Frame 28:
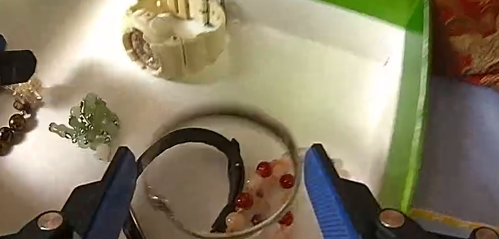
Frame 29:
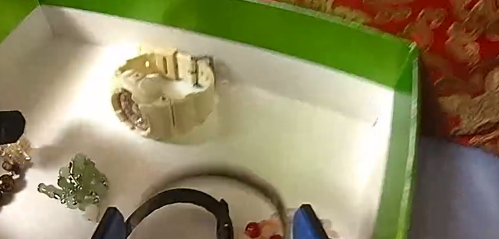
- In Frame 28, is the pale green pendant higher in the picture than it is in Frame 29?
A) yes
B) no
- A
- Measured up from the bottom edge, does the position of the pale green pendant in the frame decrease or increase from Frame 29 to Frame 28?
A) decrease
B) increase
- B
